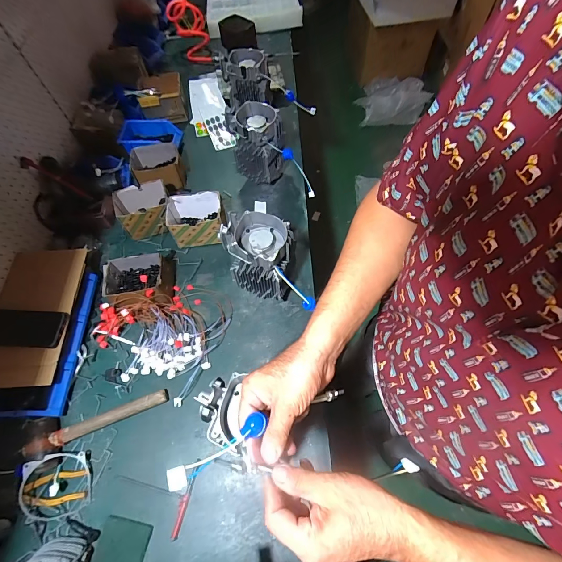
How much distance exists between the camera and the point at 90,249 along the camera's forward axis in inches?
32.70

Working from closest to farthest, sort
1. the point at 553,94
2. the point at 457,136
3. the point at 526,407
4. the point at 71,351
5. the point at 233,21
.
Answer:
the point at 553,94 < the point at 526,407 < the point at 457,136 < the point at 71,351 < the point at 233,21

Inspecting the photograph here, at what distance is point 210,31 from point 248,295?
4.235ft

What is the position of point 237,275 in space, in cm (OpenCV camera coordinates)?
(-10.0, -1.3, 71.7)

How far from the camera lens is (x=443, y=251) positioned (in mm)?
254

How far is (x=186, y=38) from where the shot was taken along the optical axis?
1.33m

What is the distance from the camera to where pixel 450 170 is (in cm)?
25.6

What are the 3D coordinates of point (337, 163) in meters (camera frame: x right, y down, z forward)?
(0.374, -0.771, 2.055)

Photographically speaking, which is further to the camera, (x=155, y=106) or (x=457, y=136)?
(x=155, y=106)

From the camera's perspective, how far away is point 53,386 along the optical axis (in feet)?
2.21

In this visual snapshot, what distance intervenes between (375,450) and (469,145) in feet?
2.91

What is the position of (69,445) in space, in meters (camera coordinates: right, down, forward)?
(-0.443, 0.344, 0.655)

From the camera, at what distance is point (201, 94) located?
3.636 feet

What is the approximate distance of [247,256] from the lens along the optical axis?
62.3 cm

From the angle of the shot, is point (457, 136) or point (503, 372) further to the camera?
point (457, 136)

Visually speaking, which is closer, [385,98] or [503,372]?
[503,372]

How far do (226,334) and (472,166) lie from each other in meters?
0.63

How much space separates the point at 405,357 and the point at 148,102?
3.734 ft

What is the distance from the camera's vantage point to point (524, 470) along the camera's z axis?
0.22 metres

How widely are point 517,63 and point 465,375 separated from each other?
221 mm

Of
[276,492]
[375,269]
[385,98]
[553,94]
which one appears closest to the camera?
[553,94]

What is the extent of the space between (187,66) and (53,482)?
146.1cm

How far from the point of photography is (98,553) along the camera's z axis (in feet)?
1.84
